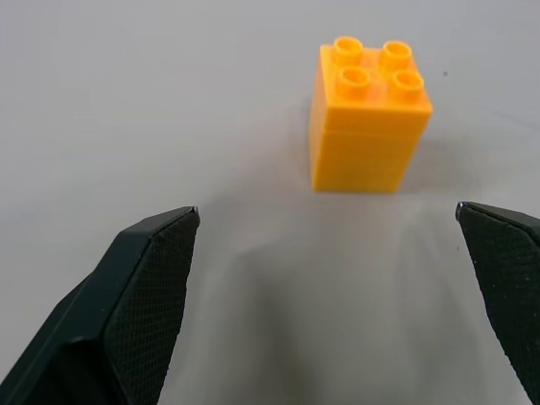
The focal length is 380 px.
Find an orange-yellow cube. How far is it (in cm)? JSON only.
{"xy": [369, 116], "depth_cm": 11.3}
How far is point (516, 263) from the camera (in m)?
0.075
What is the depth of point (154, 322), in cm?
6.9
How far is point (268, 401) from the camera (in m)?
0.094
